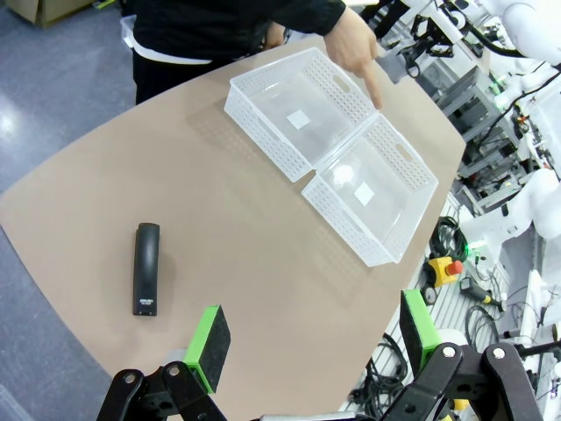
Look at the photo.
Please report the distance between the lens and the spot at pixel (505,124). Report lengths in cm. No need to be exact. Return JSON. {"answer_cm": 166}
which is nearer, the spot at pixel (292,289) or the spot at pixel (384,280)
Return JSON. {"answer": "spot at pixel (292,289)"}
What's the distance from my viewpoint to the spot at pixel (266,59) (cm)? No need to be exact. Return JSON. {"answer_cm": 68}
What's the distance to the spot at pixel (213,239) from the camera position (cm)? No need to be exact. Return JSON. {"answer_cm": 47}
What's the range from the camera to the spot at pixel (311,225) (cm)? No need to be exact. Return JSON. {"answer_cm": 56}
